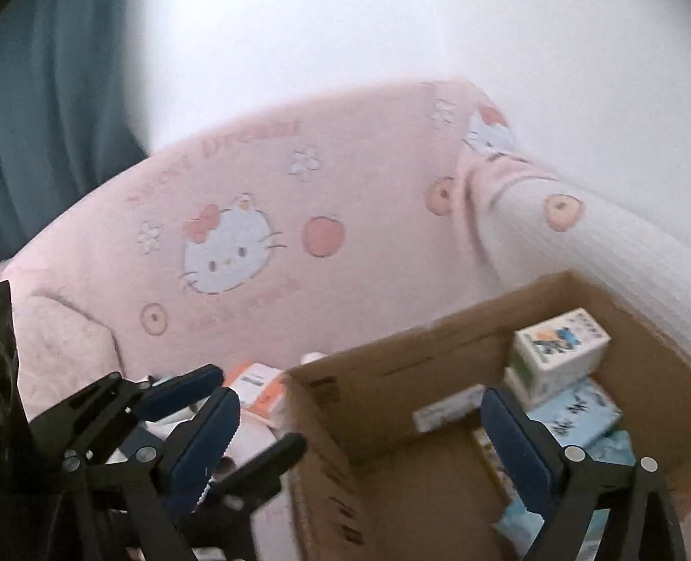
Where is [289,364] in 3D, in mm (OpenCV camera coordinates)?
(-99, 146, 518)

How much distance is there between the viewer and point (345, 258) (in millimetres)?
501

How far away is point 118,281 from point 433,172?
0.65m

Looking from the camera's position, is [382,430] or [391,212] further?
[391,212]

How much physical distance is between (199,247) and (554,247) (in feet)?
1.81

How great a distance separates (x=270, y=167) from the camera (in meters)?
0.47

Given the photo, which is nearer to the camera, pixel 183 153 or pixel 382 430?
pixel 382 430

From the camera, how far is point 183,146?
0.46m

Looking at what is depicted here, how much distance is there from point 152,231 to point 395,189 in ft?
1.48

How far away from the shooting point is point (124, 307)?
525mm

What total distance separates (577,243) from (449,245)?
8.95 inches

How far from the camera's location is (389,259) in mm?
499

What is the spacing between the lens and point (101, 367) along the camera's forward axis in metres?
0.47

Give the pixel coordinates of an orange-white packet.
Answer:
(257, 388)

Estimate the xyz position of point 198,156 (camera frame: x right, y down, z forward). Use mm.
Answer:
(-260, -220, 466)

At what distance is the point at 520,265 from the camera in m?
0.40

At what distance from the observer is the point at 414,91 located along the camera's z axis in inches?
17.70
